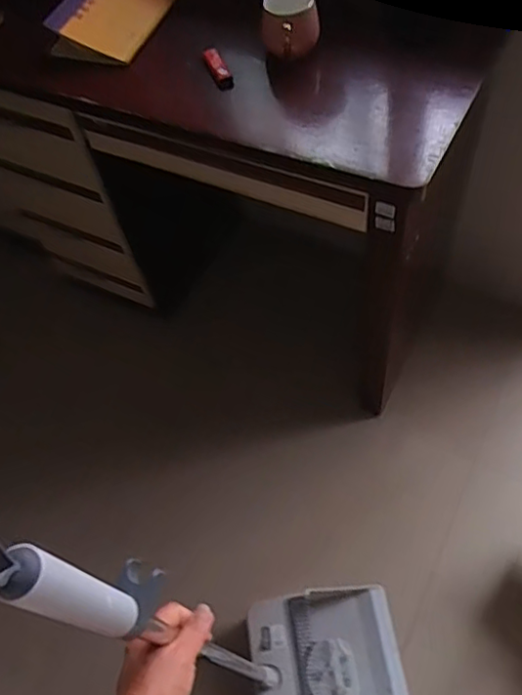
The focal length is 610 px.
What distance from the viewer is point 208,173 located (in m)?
1.092

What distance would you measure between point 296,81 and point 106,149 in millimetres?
357

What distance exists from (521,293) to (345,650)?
0.832 m

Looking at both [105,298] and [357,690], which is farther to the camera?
[105,298]

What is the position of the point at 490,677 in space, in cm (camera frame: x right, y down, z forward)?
(39.8, 57.4, 107.3)

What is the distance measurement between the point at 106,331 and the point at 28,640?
79.9 centimetres

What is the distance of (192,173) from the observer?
43.84 inches

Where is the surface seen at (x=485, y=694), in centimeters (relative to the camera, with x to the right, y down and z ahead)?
(38.5, 59.6, 106.2)

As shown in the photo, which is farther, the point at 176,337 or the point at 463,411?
the point at 176,337

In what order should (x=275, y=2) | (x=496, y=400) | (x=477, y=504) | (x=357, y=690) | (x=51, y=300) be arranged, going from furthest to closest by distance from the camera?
(x=51, y=300) → (x=496, y=400) → (x=477, y=504) → (x=357, y=690) → (x=275, y=2)

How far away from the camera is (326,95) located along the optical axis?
0.964m

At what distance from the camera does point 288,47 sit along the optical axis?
2.708 ft

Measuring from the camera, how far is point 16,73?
100.6cm

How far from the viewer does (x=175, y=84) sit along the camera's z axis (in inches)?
39.49

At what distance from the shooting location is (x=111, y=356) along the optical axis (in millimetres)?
1558

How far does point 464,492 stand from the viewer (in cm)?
119.1

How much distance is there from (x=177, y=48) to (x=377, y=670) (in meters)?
1.121

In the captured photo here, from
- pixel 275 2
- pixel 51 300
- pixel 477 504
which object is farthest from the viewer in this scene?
pixel 51 300

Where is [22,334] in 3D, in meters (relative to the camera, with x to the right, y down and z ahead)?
(-0.619, -0.035, 1.567)

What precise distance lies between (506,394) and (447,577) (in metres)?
0.408

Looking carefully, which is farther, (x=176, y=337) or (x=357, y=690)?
(x=176, y=337)

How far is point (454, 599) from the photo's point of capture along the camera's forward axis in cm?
114.0

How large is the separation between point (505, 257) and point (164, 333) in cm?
81.5
